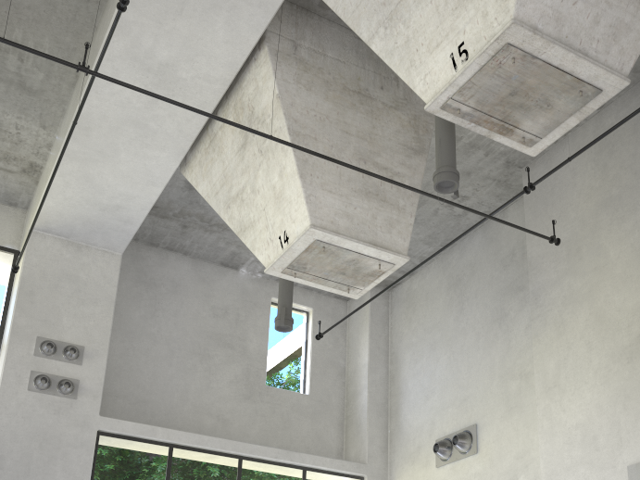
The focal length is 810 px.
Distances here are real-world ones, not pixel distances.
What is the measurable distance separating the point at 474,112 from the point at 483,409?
613 centimetres

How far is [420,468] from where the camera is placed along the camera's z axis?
1279cm

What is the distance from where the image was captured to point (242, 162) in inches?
381

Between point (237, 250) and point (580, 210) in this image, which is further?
point (237, 250)

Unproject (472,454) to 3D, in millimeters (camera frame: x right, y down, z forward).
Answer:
(2265, 3143, 11671)

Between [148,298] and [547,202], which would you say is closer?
[547,202]

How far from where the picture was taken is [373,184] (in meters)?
9.03

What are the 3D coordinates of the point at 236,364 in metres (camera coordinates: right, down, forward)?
(-1.46, 2.15, 14.05)

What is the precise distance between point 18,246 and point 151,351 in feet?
8.65

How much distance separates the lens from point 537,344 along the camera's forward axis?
34.5ft

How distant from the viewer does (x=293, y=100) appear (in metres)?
8.99

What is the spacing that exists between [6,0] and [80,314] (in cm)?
449

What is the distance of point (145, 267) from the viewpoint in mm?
14074

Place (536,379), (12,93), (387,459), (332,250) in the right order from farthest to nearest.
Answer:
(387,459) > (12,93) > (536,379) > (332,250)

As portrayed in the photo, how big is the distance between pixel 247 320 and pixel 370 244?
6381mm

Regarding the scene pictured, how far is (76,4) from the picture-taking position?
980 cm

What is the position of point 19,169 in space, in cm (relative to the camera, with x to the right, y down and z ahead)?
(-445, -102, 1255)

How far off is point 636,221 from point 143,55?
19.4 feet

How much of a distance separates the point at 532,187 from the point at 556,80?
2850 mm

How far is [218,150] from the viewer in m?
10.2

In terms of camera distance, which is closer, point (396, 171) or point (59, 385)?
point (396, 171)

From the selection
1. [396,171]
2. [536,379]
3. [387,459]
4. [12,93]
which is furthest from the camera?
[387,459]

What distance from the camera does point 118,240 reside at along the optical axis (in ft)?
41.7
